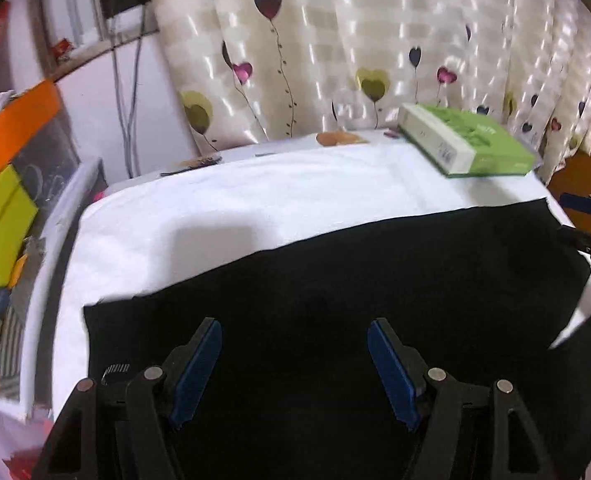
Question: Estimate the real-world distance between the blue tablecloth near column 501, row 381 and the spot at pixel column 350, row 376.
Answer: Not in view.

